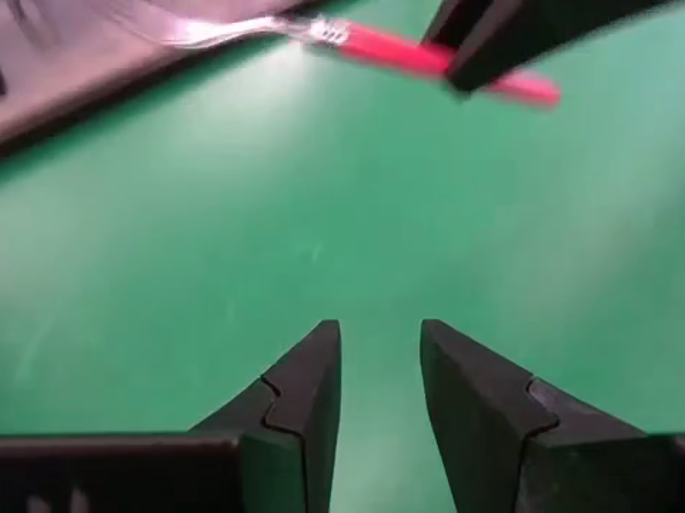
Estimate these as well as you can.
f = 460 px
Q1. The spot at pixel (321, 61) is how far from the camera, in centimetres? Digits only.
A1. 39

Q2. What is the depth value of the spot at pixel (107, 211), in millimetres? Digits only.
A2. 293

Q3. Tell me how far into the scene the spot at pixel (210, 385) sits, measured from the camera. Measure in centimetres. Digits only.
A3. 21

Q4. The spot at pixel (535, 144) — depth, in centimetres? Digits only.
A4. 30

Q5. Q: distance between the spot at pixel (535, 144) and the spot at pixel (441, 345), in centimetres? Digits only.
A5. 25

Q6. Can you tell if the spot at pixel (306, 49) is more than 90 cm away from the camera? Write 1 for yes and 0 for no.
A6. 0

